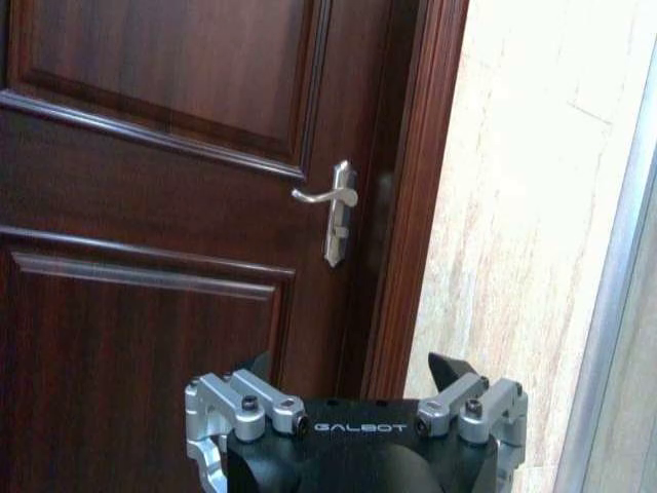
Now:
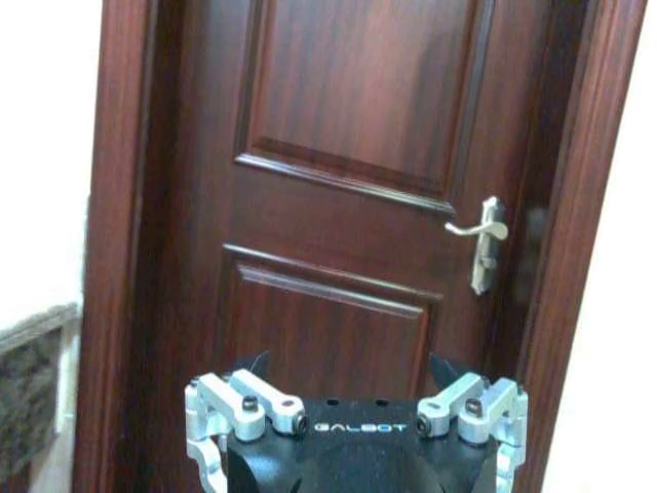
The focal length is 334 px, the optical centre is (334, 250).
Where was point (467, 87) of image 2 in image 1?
[314, 37]
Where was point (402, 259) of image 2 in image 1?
[248, 232]
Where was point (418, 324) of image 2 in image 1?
[270, 304]
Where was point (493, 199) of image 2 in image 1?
[344, 163]
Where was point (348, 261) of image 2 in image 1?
[180, 238]
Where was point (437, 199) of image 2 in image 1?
[286, 163]
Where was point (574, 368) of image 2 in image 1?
[419, 331]
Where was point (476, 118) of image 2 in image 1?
[325, 73]
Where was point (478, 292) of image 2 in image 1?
[332, 264]
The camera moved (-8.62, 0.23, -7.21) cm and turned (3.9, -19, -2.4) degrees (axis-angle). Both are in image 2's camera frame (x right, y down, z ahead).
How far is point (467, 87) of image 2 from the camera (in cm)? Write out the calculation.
Same point in image 1: (314, 37)
Lens distortion: small, but non-square pixels can throw off triangulation
Estimated depth: about 62.2 cm
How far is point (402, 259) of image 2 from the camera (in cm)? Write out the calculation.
Same point in image 1: (248, 232)
Lens distortion: small
With the camera's turn undone = (248, 232) rotated by (-3.9, 19, 2.4) degrees = (361, 254)
Shift in x = 361 - 402 = -41 px
Pixels from centre = 361 - 334 = 27 px
Depth = (focal length * move right - pixels from centre * move ahead) / shift = (334 * (-8.62) - 27 * (-7.21)) / (-41) = (-2879.08 - (-194.67)) / (-41) = -2684.41 / (-41) = 65.5 cm
